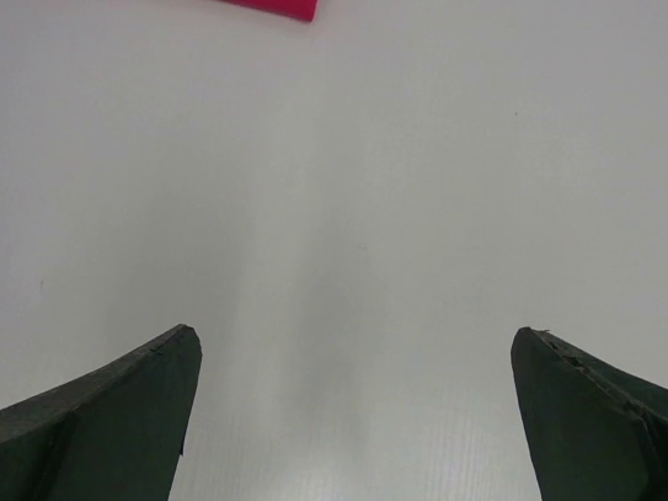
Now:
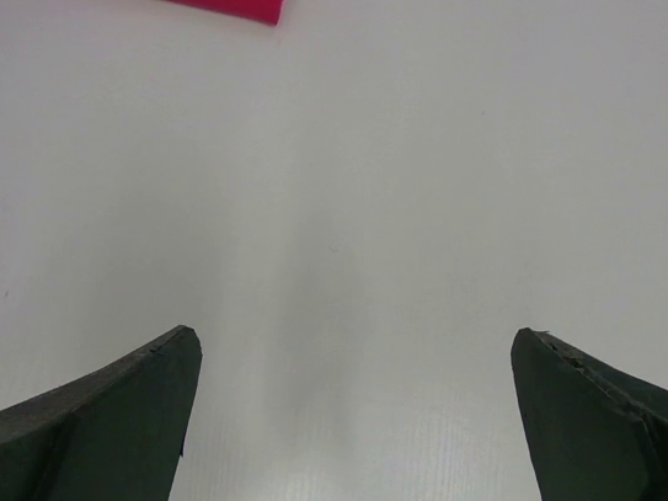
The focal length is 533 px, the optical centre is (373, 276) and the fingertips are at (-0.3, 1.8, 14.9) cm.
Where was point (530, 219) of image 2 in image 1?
[553, 221]
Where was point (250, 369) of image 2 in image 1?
[266, 367]
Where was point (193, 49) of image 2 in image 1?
[228, 46]
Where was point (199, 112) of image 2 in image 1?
[231, 109]
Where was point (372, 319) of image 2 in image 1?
[390, 319]
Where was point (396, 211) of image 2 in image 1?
[418, 211]
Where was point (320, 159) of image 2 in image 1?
[346, 158]
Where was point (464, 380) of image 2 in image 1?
[484, 381]
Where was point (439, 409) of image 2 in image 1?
[460, 410]
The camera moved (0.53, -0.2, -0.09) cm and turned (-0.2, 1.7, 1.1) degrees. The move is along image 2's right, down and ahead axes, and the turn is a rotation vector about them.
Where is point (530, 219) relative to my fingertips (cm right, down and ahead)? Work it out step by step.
In image 1: (553, 221)
Lens distortion: small
Corrected for the turn = (553, 221) rotated by (0.2, -1.7, -1.1) degrees = (535, 216)
Disparity in x = 535 − 530 = 5 px, too small to triangulate
Estimated depth ≈ 36.9 cm
Right of the camera = (x − centre x) × depth ÷ focal length = (530 − 373) × 36.9 ÷ 533 = 10.9 cm
Down from the camera = (y − centre y) × depth ÷ focal length = (219 − 276) × 36.9 ÷ 533 = -3.9 cm
From the fingertips = (right, down, depth) − fingertips = (10.9, -3.9, 36.9) − (-0.3, 1.8, 14.9) = (11.2, -5.7, 22.0) cm
Would closing now pinch that exact spot? no
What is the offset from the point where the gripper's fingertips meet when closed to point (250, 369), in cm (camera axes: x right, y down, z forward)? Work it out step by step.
In image 1: (266, 367)
Lens distortion: small
Corrected for the turn = (266, 367) rotated by (0.2, -1.7, -1.1) degrees = (251, 368)
Disparity in x = 251 − 250 = 1 px, too small to triangulate
Estimated depth ≈ 29.6 cm
Right of the camera = (x − centre x) × depth ÷ focal length = (250 − 373) × 29.6 ÷ 533 = -6.8 cm
Down from the camera = (y − centre y) × depth ÷ focal length = (369 − 276) × 29.6 ÷ 533 = 5.2 cm
From the fingertips = (right, down, depth) − fingertips = (-6.8, 5.2, 29.6) − (-0.3, 1.8, 14.9) = (-6.5, 3.4, 14.7) cm
Would closing now pinch that exact spot? no
